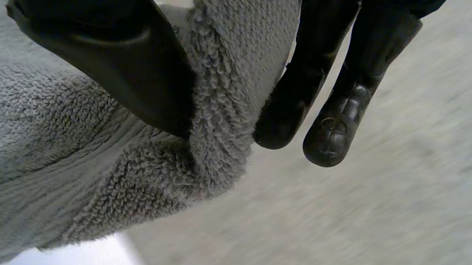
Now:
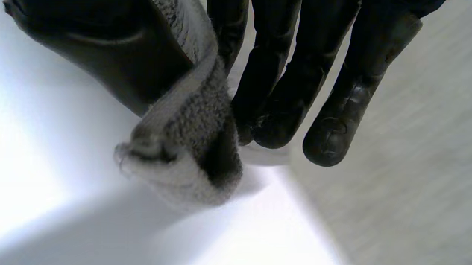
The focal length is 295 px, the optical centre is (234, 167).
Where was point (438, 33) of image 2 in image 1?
[308, 204]
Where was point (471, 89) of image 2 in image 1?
[337, 252]
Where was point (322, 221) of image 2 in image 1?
out of view
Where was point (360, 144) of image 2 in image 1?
out of view
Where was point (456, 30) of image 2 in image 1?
[320, 203]
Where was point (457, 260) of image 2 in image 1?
out of view
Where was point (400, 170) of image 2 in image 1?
out of view
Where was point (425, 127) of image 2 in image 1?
out of view
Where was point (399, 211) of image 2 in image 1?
out of view
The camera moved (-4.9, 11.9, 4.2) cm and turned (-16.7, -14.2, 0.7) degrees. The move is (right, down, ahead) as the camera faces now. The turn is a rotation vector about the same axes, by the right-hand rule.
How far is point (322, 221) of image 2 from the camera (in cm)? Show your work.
In image 1: out of view, so can't triangulate
Depth ≈ 59.2 cm
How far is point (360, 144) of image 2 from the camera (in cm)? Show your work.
In image 1: out of view, so can't triangulate
Depth ≈ 52.9 cm
